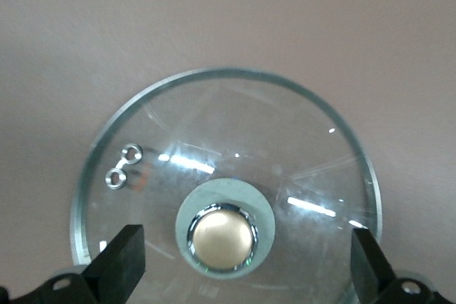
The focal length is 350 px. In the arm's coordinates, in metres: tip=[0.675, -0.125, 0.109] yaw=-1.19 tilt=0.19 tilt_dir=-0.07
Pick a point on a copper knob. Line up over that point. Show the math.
Copper knob: at (222, 237)
Spot straight below the gripper: (246, 220)
Error right in the image ~ -0.015 m
Error up in the image ~ -0.009 m
Image right, in the arm's axes = (cos(yaw), sin(yaw)) = (cos(-1.19), sin(-1.19)) = (0.372, -0.928)
Image up, in the arm's axes = (-sin(yaw), cos(yaw)) = (0.928, 0.372)
Move = error right * image right + error up * image up = -0.015 * (0.372, -0.928) + (-0.009) * (0.928, 0.372) = (-0.014, 0.011) m
New position = tip + move = (0.675, -0.125) + (-0.014, 0.011) = (0.661, -0.114) m
Distance to move = sqrt((-0.014)**2 + 0.011**2) = 0.018 m
Lined up before moving (within 0.02 m)? 0.018 < 0.02, so yes
